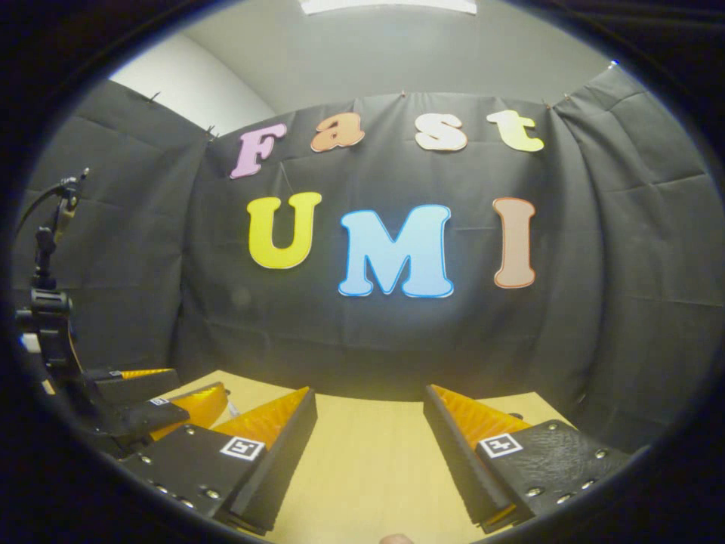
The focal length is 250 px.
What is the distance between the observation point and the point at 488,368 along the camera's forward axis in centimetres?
61.8

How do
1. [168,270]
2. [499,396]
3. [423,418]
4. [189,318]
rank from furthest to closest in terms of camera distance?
[189,318] > [168,270] > [499,396] > [423,418]

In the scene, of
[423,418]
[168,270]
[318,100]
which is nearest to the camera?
[423,418]

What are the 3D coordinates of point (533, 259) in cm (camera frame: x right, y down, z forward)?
(52.6, -4.8, 61.6)

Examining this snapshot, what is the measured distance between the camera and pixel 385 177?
794 millimetres

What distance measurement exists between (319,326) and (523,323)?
2.135 feet

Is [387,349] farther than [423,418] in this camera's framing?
Yes

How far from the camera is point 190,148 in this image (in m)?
0.892

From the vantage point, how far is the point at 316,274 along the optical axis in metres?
0.801

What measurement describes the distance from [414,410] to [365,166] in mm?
922

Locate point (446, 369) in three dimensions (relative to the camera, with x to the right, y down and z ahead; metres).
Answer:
(0.252, 0.331, 0.648)

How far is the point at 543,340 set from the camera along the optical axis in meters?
0.579

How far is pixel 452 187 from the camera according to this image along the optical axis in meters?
0.717

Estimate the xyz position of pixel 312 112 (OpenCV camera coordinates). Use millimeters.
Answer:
(-261, -901, 950)

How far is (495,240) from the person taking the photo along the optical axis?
2.137 feet

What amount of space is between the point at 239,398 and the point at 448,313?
688 millimetres

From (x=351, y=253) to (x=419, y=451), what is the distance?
2.167 feet

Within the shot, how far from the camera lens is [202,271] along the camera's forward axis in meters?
0.926

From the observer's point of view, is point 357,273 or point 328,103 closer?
point 357,273

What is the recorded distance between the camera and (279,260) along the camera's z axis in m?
0.851

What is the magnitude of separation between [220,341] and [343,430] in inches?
26.96

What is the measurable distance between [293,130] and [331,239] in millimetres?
702

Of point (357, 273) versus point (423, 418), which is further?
point (357, 273)
